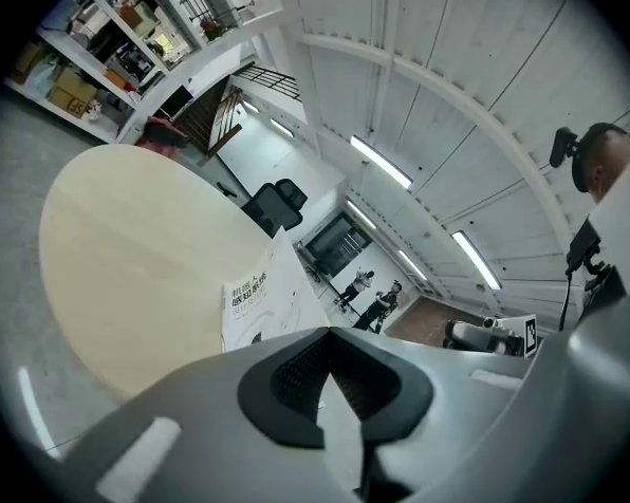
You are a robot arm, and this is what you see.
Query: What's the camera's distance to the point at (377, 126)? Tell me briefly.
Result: Approximately 6.6 feet.
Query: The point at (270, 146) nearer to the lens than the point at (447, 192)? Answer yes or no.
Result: No
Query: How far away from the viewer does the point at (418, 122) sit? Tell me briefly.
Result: 4.8 feet, roughly.
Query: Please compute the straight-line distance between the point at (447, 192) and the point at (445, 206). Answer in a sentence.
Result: My estimate is 1.0 feet.
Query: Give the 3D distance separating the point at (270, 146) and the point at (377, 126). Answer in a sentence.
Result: My estimate is 12.6 feet.
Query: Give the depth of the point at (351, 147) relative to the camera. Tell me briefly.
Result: 10.0 feet.
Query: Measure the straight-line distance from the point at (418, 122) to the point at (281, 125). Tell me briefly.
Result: Just about 14.4 feet.
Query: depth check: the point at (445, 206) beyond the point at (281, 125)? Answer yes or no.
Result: No
